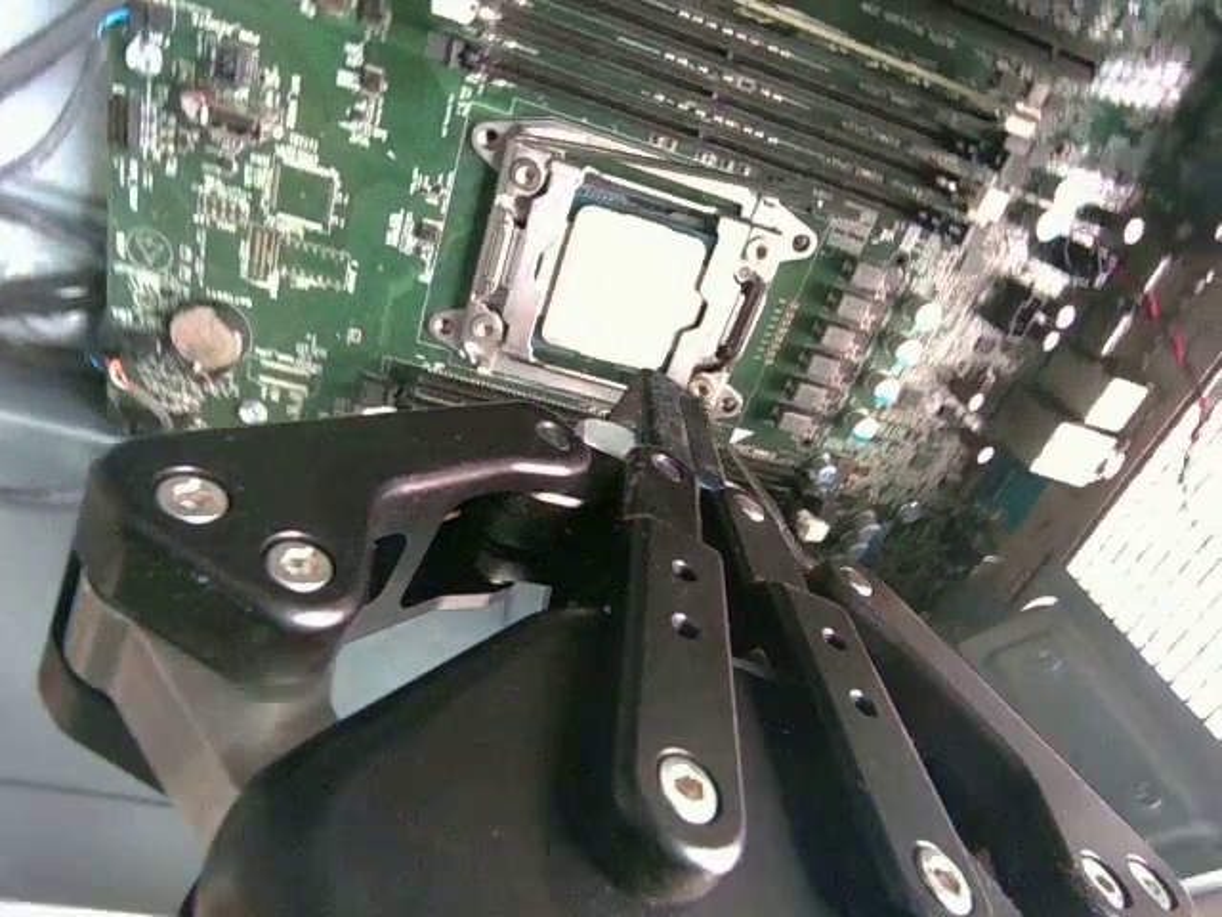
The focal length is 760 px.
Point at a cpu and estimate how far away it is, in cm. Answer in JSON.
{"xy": [629, 287], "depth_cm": 22.2}
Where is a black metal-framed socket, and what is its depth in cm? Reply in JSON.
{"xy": [499, 245], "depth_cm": 21.5}
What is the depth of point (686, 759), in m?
0.07
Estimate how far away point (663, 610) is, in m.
0.08
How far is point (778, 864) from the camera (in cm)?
6.7
